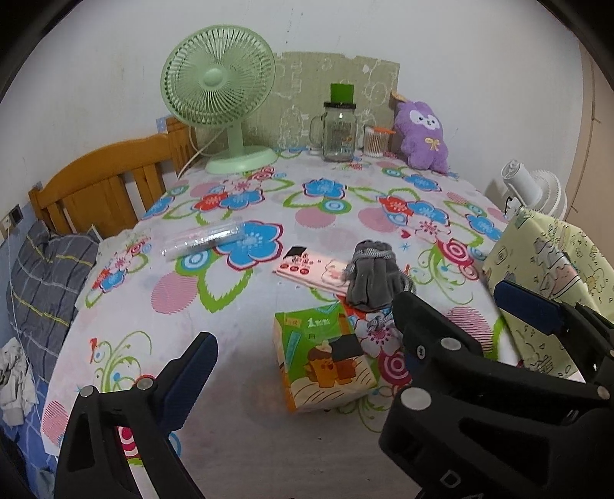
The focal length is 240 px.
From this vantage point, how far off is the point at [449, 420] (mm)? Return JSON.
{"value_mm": 39}
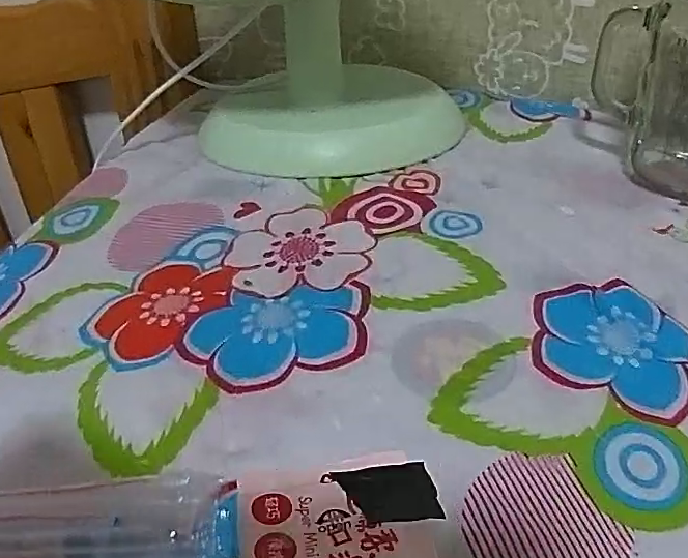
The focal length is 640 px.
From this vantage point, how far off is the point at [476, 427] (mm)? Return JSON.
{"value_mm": 207}
